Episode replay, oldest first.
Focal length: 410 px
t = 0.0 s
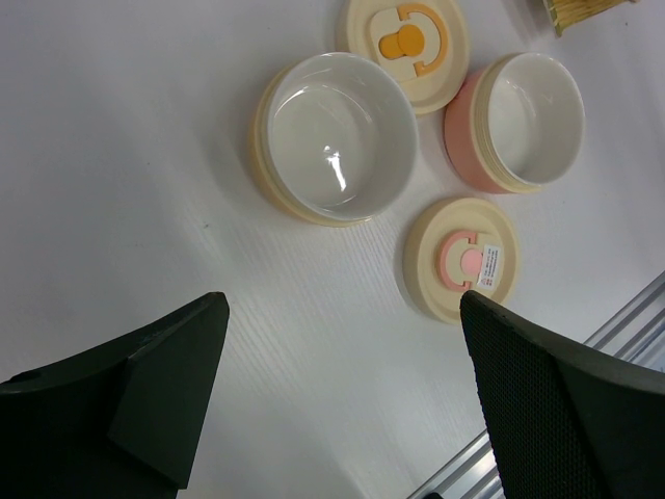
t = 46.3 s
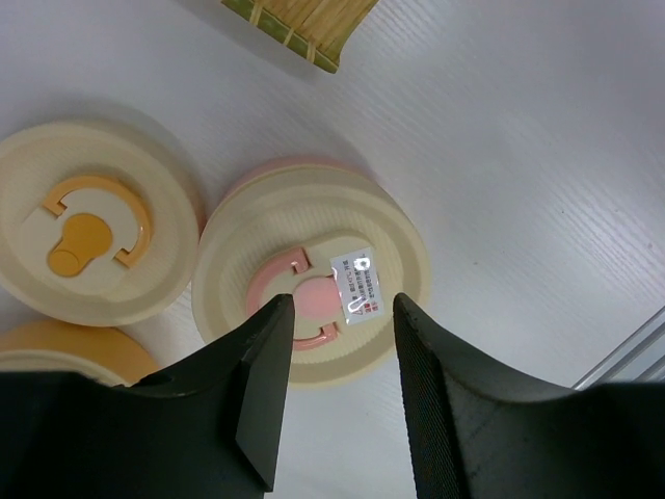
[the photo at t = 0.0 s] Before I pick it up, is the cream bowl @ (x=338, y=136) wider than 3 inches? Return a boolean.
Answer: true
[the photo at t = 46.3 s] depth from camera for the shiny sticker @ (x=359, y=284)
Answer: The camera is 7.7 inches from the shiny sticker @ (x=359, y=284).
